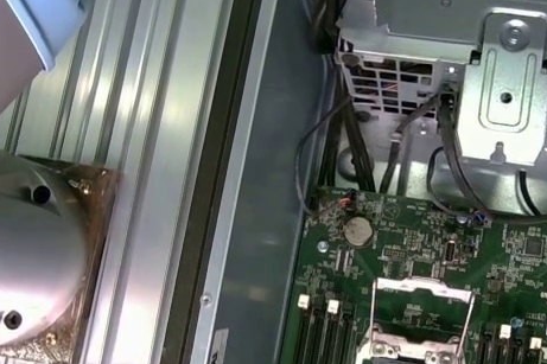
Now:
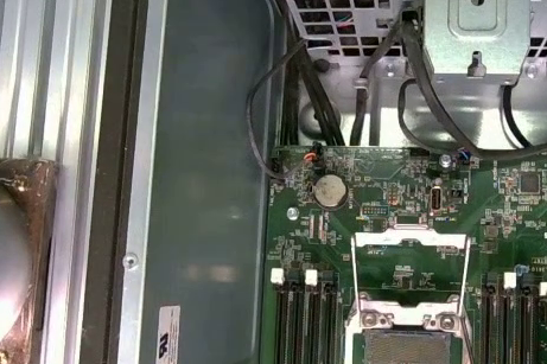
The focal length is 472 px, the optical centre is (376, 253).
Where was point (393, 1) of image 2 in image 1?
[434, 81]
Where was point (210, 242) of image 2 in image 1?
[256, 274]
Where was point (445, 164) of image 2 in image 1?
[462, 220]
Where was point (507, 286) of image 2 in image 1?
[502, 336]
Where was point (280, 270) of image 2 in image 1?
[307, 297]
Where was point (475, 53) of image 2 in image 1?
[498, 143]
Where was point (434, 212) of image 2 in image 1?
[447, 262]
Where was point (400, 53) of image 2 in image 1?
[434, 117]
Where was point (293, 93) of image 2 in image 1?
[335, 137]
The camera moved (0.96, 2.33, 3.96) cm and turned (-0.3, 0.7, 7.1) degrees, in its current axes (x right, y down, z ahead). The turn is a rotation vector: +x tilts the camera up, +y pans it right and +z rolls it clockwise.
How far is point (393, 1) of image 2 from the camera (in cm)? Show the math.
In image 1: (434, 81)
Lens distortion: small
Without the rotation = (434, 81) rotated by (0.3, -0.7, -7.1) degrees = (406, 73)
Parallax in y = 73 − 1 = 72 px
Pixels from centre = 73 − 253 = -180 px
Depth = (focal length × move down − pixels from centre × move ahead) / parallax = (472 × 2.33 − (-180) × 3.96) / 72 = (1099.76 − (-712.8)) / 72 = 1812.56 / 72 = 25.2 cm
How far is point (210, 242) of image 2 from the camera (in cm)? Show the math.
In image 1: (256, 274)
Lens distortion: small
Without the rotation = (256, 274) rotated by (0.3, -0.7, -7.1) degrees = (253, 287)
Parallax in y = 287 − 242 = 45 px
Pixels from centre = 287 − 253 = 34 px
Depth = (focal length × move down − pixels from centre × move ahead) / parallax = (472 × 2.33 − 34 × 3.96) / 45 = (1099.76 − 134.64) / 45 = 965.12 / 45 = 21.4 cm
